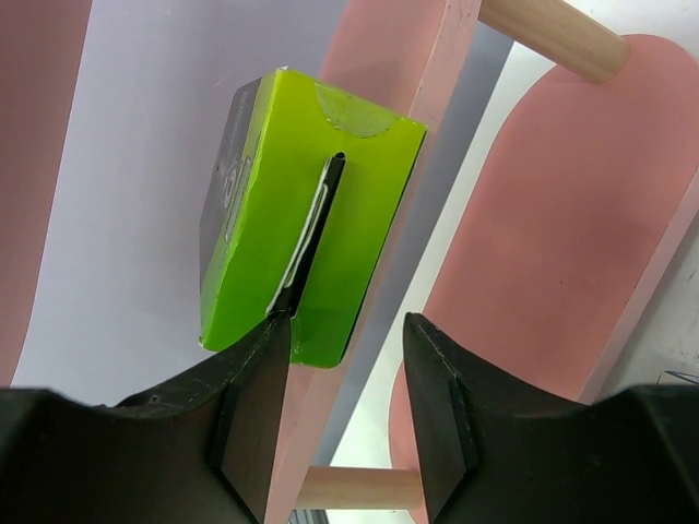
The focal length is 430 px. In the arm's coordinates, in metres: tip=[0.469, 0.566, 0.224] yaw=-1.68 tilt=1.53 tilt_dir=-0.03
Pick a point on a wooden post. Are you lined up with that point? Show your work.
Wooden post: at (552, 27)
Spot straight below the gripper: (338, 314)
Offset right in the picture: about 0.062 m
Offset up in the picture: about 0.188 m
Picture right, in the arm's axes = (cos(yaw), sin(yaw)) = (cos(-1.68), sin(-1.68)) = (-0.109, -0.994)
Picture up, in the arm's axes = (-sin(yaw), cos(yaw)) = (0.994, -0.109)
Move = offset right * picture right + offset up * picture up = 0.062 * (-0.109, -0.994) + 0.188 * (0.994, -0.109) = (0.180, -0.082) m
Goal = tip + move = (0.469, 0.566) + (0.180, -0.082) = (0.649, 0.484) m
Distance to move = sqrt(0.180^2 + (-0.082)^2) = 0.198 m
Lined up (within 0.02 m)? 0.198 >= 0.02, so no
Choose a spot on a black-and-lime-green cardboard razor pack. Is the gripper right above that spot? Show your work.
Black-and-lime-green cardboard razor pack: at (314, 163)
Spot straight below the gripper: (338, 314)
Offset right in the picture: about 0.035 m (measured in the arm's xy plane; from this camera angle, the point appears left of the landing spot)
Offset up in the picture: about 0.029 m
Picture right, in the arm's axes = (cos(yaw), sin(yaw)) = (cos(-1.68), sin(-1.68)) = (-0.109, -0.994)
Picture up, in the arm's axes = (-sin(yaw), cos(yaw)) = (0.994, -0.109)
Move = offset right * picture right + offset up * picture up = 0.035 * (-0.109, -0.994) + 0.029 * (0.994, -0.109) = (0.025, -0.038) m
Goal = tip + move = (0.469, 0.566) + (0.025, -0.038) = (0.494, 0.528) m
Distance to move = sqrt(0.025^2 + (-0.038)^2) = 0.045 m
Lined up (within 0.02 m)? 0.045 >= 0.02, so no
